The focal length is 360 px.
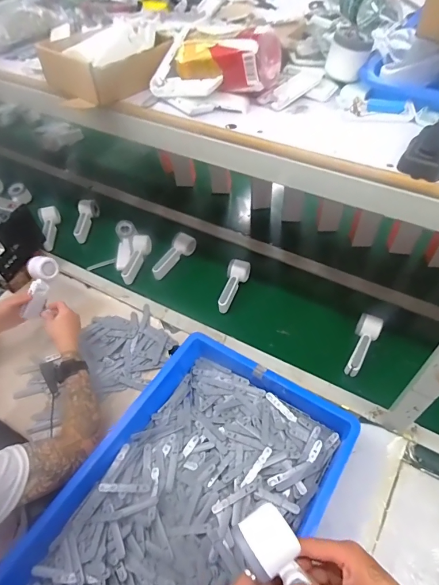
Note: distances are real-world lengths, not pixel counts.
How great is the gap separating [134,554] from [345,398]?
0.521m

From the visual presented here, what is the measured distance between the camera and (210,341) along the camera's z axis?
2.675 ft

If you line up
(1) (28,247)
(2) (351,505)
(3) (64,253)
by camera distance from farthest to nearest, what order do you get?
(3) (64,253), (1) (28,247), (2) (351,505)

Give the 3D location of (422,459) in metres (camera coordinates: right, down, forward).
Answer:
(0.415, 0.342, 0.703)

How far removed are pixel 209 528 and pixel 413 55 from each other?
81.3 centimetres

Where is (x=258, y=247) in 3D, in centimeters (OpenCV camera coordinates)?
(12.0, -13.1, 110.6)

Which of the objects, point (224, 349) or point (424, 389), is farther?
point (224, 349)

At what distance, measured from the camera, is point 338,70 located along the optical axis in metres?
0.563

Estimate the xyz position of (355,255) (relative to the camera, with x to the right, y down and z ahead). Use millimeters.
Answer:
(415, -109, 1103)

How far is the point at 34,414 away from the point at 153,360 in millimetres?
283

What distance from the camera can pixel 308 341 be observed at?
0.896 m

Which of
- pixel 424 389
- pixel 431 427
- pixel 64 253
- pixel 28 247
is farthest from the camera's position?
pixel 64 253

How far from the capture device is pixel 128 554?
60.2 cm

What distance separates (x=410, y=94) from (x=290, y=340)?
1.827 ft

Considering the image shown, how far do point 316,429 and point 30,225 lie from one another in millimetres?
906

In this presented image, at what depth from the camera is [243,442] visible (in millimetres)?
724

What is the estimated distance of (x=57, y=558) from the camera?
24.28 inches

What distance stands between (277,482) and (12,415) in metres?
0.593

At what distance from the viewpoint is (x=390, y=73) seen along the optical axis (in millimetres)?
527

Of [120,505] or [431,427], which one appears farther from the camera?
[431,427]

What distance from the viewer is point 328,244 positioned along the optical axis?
1134 mm

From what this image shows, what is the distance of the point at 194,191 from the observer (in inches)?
50.24

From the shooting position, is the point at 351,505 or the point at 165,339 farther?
the point at 165,339
